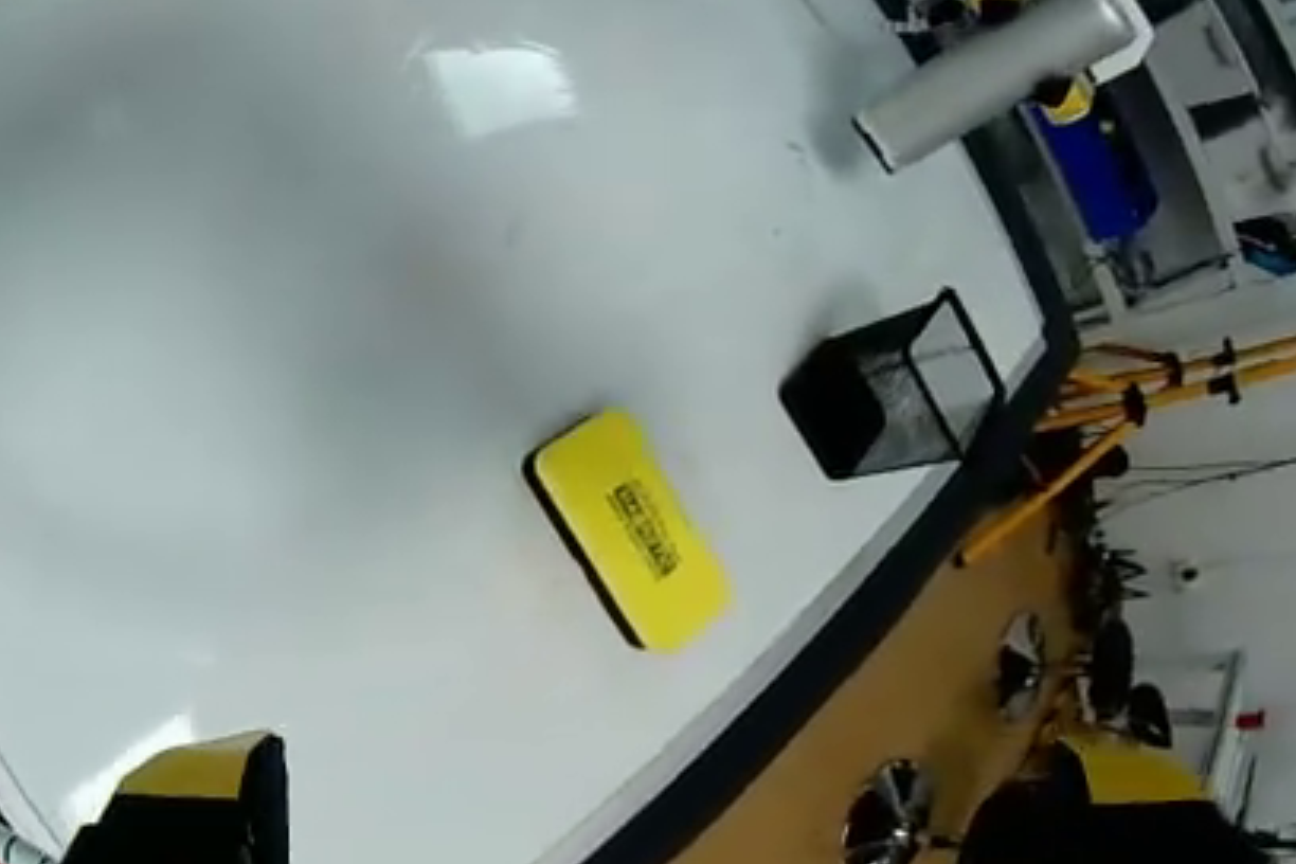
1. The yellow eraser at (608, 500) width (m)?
Approx. 0.051 m.
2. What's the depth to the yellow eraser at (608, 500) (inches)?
Approx. 11.5 in.
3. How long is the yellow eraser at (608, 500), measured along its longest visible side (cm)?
Approx. 11.0 cm.
